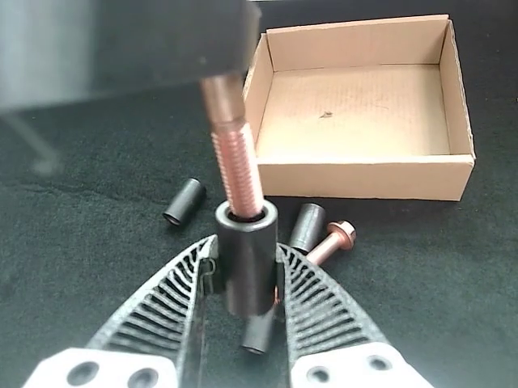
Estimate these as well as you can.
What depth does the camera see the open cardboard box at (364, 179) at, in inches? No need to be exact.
10 in
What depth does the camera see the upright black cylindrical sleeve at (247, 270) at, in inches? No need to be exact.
5 in
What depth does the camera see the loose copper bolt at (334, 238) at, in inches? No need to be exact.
10 in
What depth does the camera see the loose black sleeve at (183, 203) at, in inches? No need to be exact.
12 in
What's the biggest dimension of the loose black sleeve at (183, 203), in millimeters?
41 mm
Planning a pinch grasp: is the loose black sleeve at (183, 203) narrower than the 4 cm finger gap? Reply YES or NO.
YES
